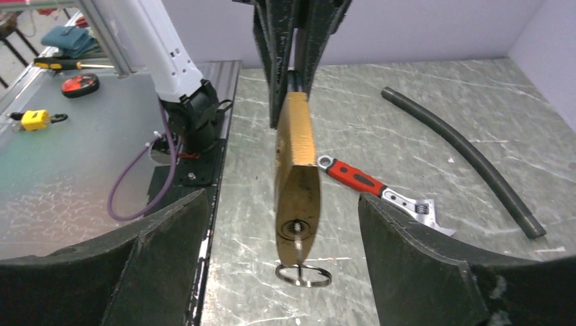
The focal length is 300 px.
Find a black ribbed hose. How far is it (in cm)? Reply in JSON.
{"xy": [507, 195], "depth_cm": 48.6}
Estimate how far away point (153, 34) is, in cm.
39.7
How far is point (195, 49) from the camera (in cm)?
75.7
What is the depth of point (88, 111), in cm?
68.0
